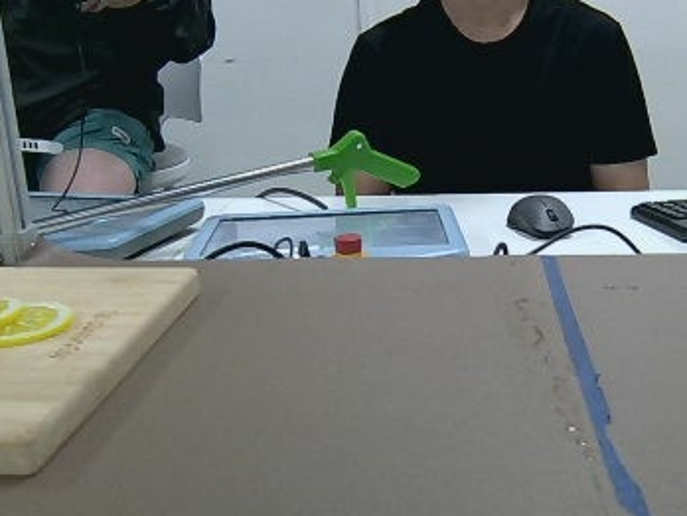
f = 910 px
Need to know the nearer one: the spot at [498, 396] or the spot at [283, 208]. The spot at [498, 396] is closer to the camera.
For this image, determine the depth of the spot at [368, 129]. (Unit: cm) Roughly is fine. The camera is 146 cm from the spot at [368, 129].
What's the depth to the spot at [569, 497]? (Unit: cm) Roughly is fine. About 34 cm.
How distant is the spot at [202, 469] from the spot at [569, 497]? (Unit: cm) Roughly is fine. 15 cm
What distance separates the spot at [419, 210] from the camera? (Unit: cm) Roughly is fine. Roughly 111 cm.
